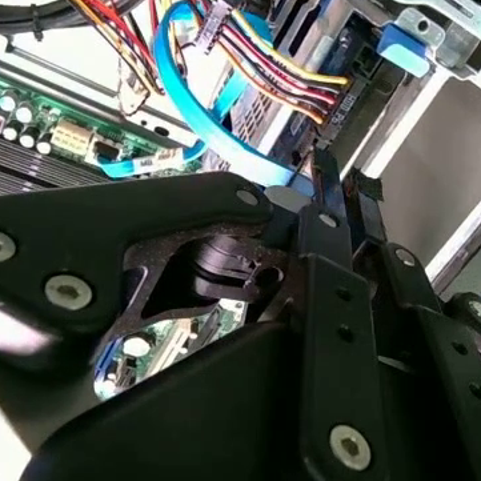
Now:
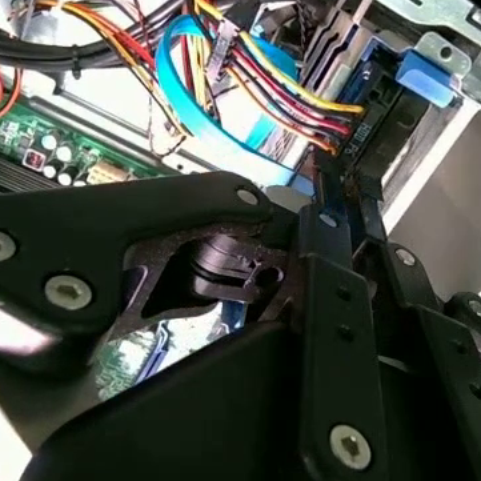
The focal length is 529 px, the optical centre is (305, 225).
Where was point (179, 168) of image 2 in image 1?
[143, 124]
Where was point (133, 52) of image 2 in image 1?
[98, 11]
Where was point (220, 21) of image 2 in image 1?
[212, 0]
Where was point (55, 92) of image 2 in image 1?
[7, 50]
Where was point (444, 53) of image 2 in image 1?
[421, 27]
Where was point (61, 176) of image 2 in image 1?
[23, 138]
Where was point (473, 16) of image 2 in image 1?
out of view
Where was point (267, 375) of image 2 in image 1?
on the gripper
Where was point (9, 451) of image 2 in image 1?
on the gripper
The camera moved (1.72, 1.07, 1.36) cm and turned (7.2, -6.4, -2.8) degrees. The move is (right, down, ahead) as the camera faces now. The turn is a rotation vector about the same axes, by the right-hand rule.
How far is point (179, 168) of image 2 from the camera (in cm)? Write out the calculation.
Same point in image 1: (143, 124)
Lens distortion: small
Corrected for the turn = (143, 124) rotated by (-7.2, 6.4, 2.8) degrees = (211, 187)
Shift in x = 211 − 179 = 32 px
Pixels from centre = 211 − 305 = -94 px
Depth = (focal length × move right − pixels from centre × move ahead) / shift = (529 × 1.72 − (-94) × 1.36) / 32 = (909.88 − (-127.84)) / 32 = 1037.72 / 32 = 32.4 cm
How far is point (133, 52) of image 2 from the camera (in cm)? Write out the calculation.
Same point in image 1: (98, 11)
Lens distortion: small
Corrected for the turn = (98, 11) rotated by (-7.2, 6.4, 2.8) degrees = (179, 83)
Shift in x = 179 − 133 = 46 px
Pixels from centre = 179 − 305 = -126 px
Depth = (focal length × move right − pixels from centre × move ahead) / shift = (529 × 1.72 − (-126) × 1.36) / 46 = (909.88 − (-171.36)) / 46 = 1081.24 / 46 = 23.5 cm
